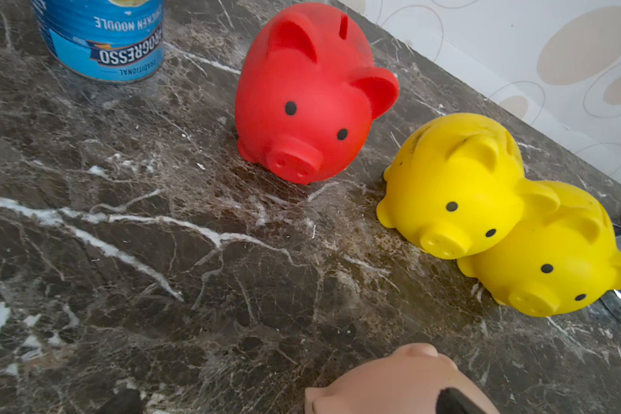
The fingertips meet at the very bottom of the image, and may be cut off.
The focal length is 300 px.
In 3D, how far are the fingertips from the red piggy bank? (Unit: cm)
15.4 cm
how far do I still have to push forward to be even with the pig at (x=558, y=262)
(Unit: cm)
13.3 cm
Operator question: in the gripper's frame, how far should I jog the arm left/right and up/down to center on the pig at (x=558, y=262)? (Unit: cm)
21.0 cm right and 3.0 cm down
